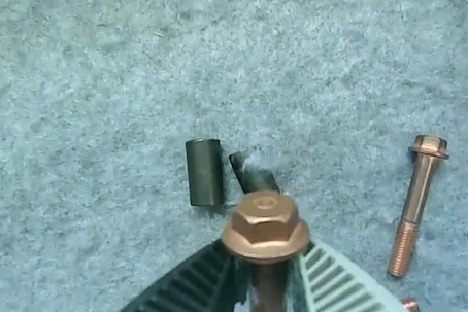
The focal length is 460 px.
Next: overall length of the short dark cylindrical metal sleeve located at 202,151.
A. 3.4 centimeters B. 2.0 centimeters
A. 3.4 centimeters
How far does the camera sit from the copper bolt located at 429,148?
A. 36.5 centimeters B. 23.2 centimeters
B. 23.2 centimeters
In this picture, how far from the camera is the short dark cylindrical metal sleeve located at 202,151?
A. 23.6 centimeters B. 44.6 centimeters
A. 23.6 centimeters
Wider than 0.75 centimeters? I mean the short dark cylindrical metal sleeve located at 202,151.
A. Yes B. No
A. Yes
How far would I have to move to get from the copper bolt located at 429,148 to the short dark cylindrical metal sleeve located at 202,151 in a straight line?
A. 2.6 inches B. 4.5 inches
B. 4.5 inches
